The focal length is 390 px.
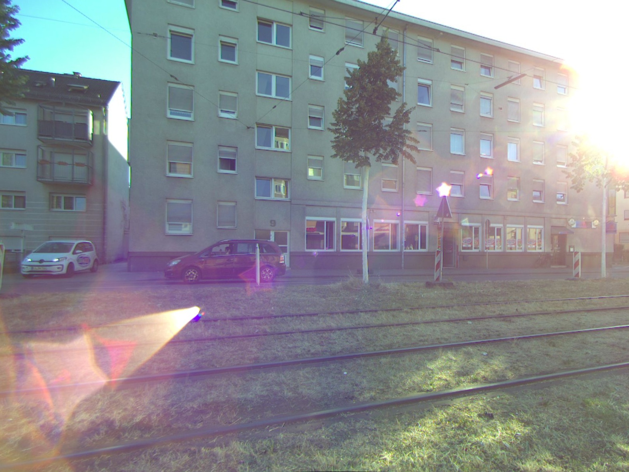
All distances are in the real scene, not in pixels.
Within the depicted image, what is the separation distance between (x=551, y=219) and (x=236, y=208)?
916 inches

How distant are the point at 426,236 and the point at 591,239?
16025mm

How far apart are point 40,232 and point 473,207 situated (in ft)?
103

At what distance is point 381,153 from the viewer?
37.3ft

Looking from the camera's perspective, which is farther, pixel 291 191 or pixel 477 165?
pixel 477 165

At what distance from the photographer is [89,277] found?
15.5m

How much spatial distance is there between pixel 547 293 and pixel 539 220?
20.0 m

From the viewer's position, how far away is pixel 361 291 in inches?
398

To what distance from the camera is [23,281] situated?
46.6 feet

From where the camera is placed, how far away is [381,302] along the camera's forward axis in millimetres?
8898

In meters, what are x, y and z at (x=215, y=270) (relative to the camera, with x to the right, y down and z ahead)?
(-3.56, 1.19, 14.34)

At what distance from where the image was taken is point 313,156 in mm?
21744

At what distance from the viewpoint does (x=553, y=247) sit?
2846 cm

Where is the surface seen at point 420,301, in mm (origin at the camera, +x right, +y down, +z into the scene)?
(2552, 1522, 9154)

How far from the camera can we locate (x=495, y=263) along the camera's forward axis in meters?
26.2

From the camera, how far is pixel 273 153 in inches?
826

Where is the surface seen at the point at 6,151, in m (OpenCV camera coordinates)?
(-22.51, -5.93, 30.01)

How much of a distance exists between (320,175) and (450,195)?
29.9 feet

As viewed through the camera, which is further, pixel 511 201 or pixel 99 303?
pixel 511 201

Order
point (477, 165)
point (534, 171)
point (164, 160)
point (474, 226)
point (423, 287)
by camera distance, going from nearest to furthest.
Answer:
point (423, 287) → point (164, 160) → point (477, 165) → point (534, 171) → point (474, 226)

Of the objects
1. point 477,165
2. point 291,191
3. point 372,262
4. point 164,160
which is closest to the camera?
point 164,160

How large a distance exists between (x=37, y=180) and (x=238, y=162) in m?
19.2

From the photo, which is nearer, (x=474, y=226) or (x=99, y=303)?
(x=99, y=303)
